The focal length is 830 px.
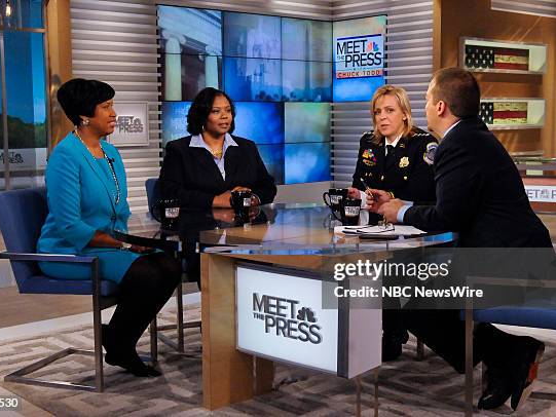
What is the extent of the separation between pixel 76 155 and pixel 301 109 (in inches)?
264

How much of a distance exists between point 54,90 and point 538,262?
18.9ft

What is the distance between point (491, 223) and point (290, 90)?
715 cm

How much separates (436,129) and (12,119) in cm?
598

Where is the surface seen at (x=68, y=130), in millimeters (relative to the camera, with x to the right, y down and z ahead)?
(-1964, -727, 7732)

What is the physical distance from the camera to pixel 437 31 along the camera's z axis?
893 cm

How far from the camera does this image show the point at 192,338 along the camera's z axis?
437 cm

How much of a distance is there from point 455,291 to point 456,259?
0.12 meters

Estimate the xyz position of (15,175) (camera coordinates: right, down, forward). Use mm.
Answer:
(-2588, -330, 8141)

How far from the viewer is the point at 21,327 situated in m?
4.71

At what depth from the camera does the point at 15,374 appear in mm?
3666

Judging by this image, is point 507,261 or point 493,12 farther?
point 493,12

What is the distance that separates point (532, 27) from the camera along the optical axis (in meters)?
9.80

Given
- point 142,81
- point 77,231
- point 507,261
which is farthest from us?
point 142,81

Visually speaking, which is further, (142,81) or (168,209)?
(142,81)

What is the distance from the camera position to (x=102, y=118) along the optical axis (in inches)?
147

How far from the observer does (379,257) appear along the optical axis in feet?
10.2

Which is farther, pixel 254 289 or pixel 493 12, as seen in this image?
pixel 493 12

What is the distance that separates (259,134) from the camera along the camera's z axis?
9654 mm

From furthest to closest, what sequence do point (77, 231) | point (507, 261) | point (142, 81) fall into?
point (142, 81), point (77, 231), point (507, 261)

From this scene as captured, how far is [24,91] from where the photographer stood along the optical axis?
8173mm

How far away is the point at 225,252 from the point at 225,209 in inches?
41.4

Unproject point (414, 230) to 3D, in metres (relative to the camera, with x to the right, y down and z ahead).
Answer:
(0.49, 0.08, 3.01)
